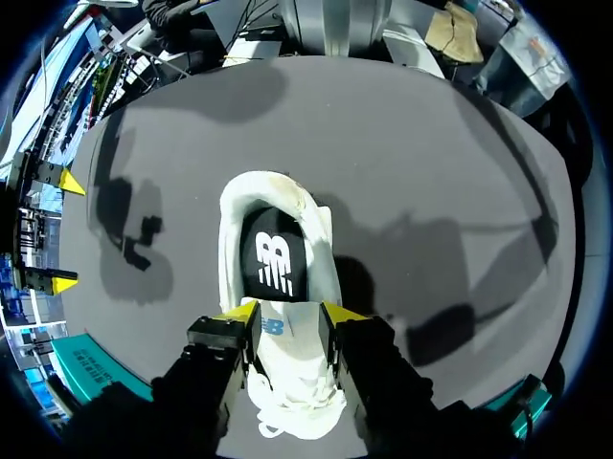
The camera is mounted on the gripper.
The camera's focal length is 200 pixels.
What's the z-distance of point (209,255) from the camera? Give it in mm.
about 226 millimeters
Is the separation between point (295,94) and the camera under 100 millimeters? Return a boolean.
false
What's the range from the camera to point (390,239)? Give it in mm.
about 205 millimeters
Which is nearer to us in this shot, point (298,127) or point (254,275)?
point (254,275)
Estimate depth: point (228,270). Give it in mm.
about 136 millimeters
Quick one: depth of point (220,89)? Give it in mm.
about 255 millimeters
